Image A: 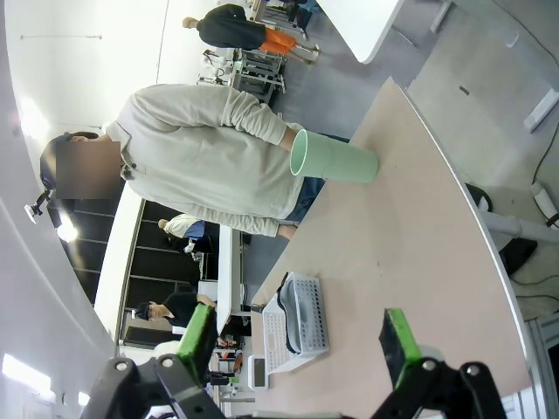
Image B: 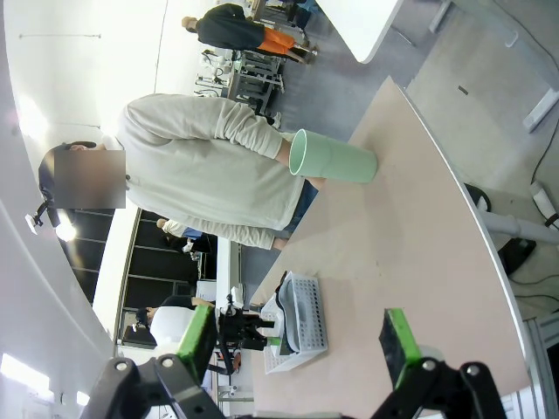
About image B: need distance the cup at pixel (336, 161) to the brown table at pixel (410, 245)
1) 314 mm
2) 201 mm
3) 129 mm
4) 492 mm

2)

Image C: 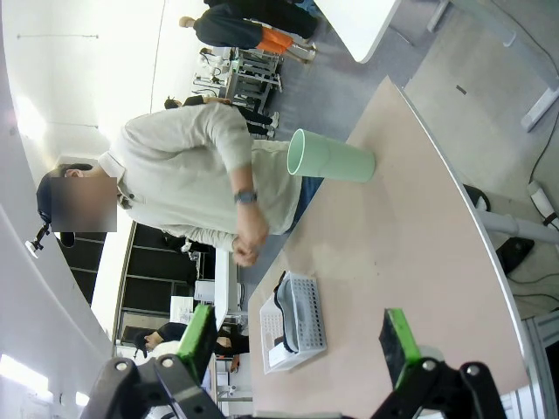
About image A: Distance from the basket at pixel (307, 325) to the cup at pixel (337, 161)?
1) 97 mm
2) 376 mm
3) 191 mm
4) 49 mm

2)

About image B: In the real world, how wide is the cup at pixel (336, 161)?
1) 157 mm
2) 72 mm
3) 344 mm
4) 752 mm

2)

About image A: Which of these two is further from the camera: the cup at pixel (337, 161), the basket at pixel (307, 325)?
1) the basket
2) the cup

1)

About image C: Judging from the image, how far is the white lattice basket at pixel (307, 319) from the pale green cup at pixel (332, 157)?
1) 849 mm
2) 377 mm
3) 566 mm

2)

